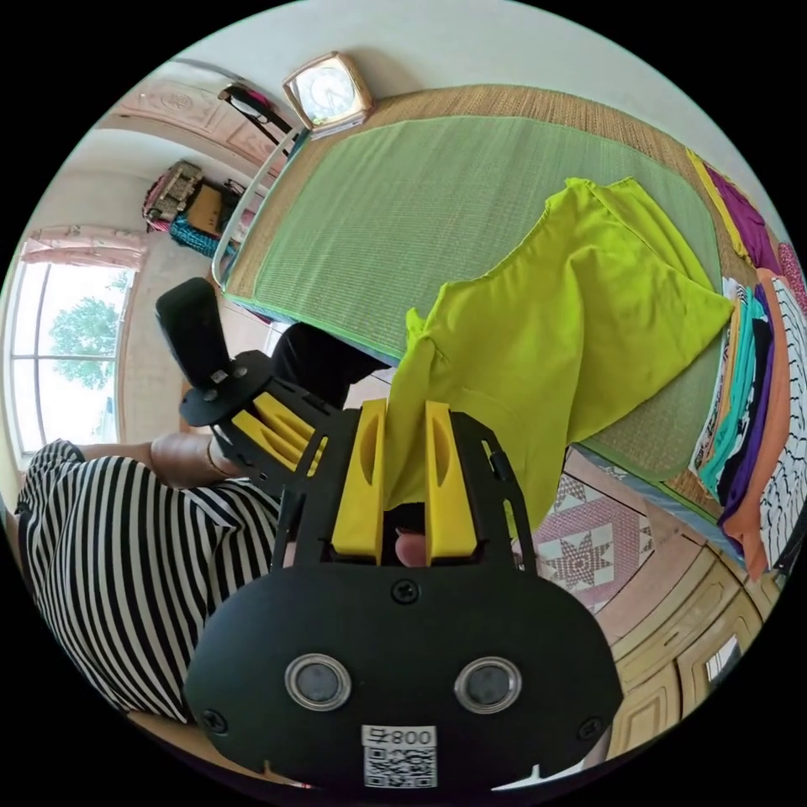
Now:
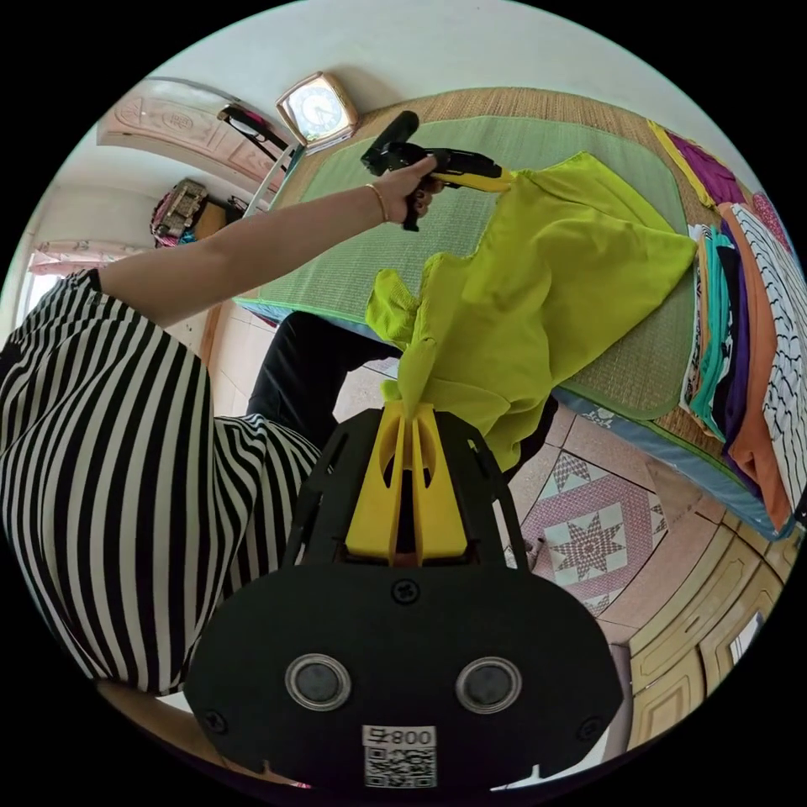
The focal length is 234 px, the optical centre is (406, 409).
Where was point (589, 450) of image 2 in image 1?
[588, 473]
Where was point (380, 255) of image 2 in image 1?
[396, 268]
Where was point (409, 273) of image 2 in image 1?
[432, 296]
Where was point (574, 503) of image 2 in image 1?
[568, 521]
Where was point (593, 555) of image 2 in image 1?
[582, 570]
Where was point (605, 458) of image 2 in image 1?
[602, 482]
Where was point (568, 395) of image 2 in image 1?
[588, 452]
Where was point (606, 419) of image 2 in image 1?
[619, 474]
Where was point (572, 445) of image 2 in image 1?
[571, 467]
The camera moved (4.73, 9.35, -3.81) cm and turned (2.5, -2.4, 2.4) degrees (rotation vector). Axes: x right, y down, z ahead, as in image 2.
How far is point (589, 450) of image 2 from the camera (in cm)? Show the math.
In image 1: (588, 473)
Lens distortion: too large to triangulate
Depth: about 75.1 cm
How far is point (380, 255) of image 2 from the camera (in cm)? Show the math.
In image 1: (396, 268)
Lens distortion: too large to triangulate
Depth: about 48.1 cm
